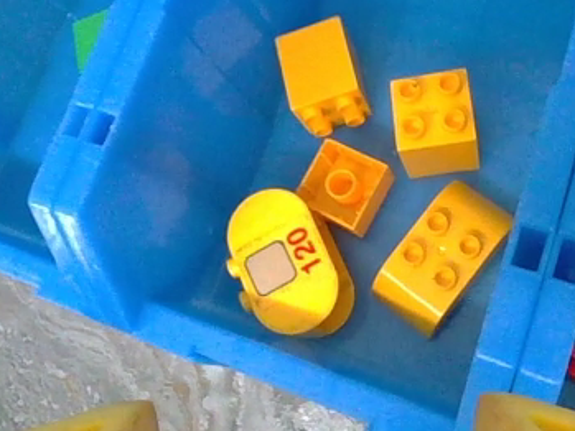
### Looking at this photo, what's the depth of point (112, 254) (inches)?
9.2

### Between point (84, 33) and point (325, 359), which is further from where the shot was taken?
point (84, 33)

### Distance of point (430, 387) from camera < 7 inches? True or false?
False.

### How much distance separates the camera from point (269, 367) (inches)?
9.4

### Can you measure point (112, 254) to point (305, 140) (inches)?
4.6

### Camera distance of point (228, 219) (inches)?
11.9

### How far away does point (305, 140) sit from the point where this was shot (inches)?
12.3

